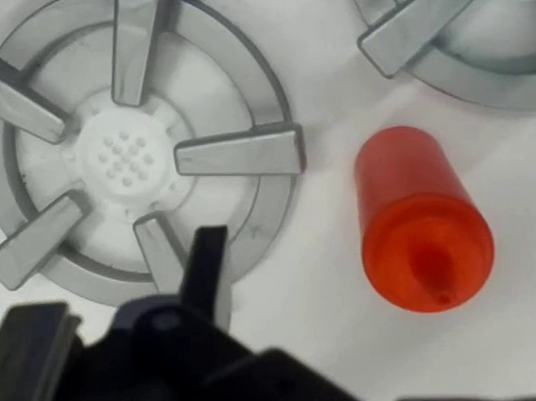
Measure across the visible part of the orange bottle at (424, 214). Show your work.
Real span ≈ 3.2 cm
Opposite edges: (361, 252), (464, 191)
Apparent span = √((464 − 361)² + (252 − 191)²) = 120 px
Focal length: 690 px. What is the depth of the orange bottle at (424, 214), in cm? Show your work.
Distance = focal length × real span / apparent span = 690 × 3.2 / 120 = 18.4 cm
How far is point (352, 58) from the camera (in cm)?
26.6
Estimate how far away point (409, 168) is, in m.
0.208
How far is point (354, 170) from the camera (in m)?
0.269
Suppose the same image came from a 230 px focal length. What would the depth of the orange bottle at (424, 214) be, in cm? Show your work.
Distance = focal length × real span / apparent span = 230 × 3.2 / 120 = 6.1 cm
